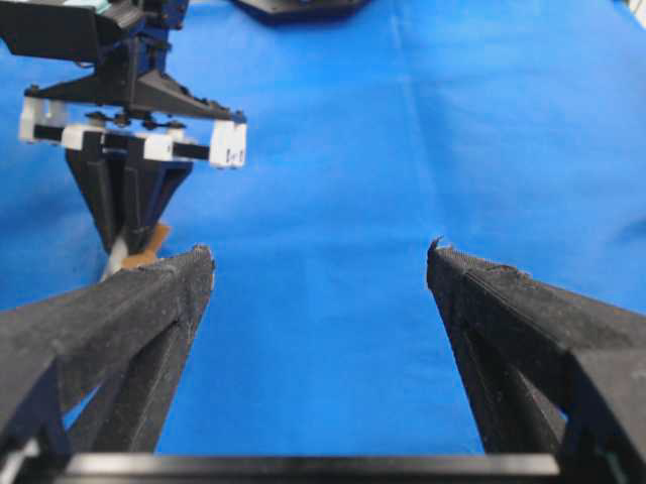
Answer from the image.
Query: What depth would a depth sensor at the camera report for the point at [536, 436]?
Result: roughly 12.2cm
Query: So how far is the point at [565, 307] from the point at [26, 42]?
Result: roughly 28.6cm
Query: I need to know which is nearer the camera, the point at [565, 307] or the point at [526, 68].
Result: the point at [565, 307]
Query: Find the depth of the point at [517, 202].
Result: roughly 48.1cm
